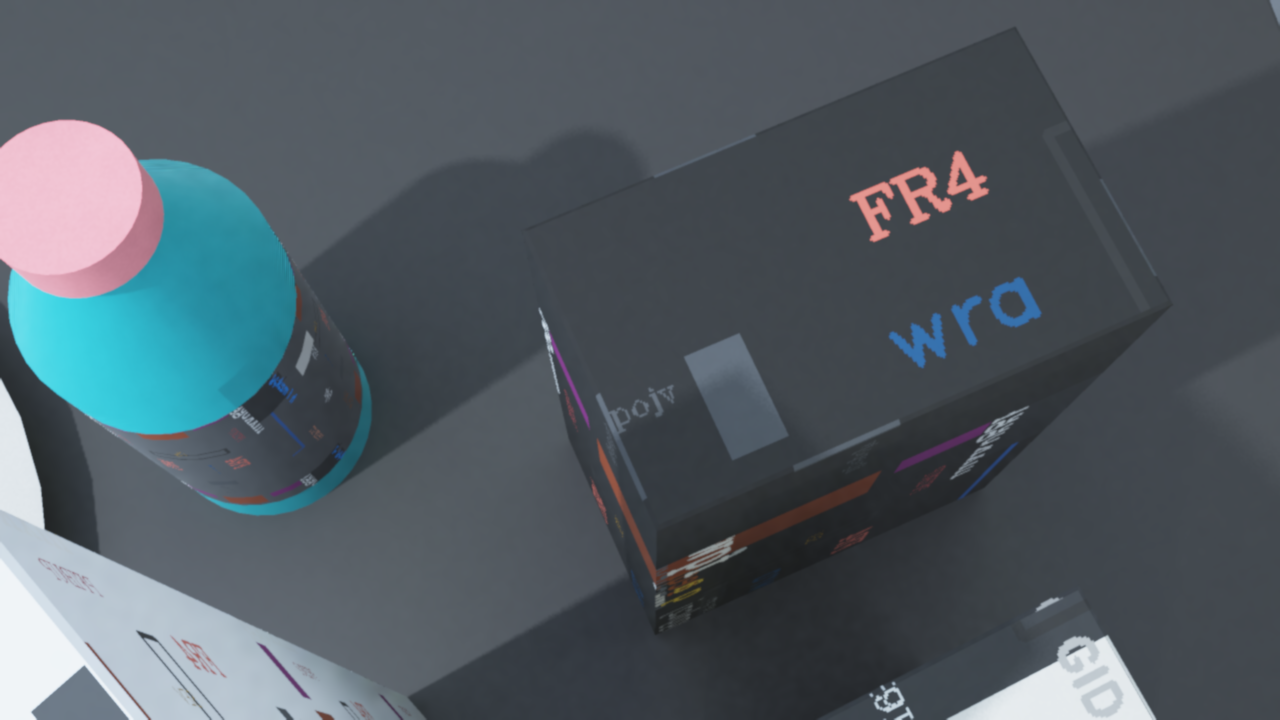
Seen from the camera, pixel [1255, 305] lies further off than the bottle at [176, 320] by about 136mm.
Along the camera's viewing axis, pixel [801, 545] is 368mm out.
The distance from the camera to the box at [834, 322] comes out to 270mm.
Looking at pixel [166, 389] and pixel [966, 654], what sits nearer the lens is pixel [966, 654].
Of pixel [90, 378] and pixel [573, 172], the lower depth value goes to pixel [90, 378].
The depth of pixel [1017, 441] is 360mm.
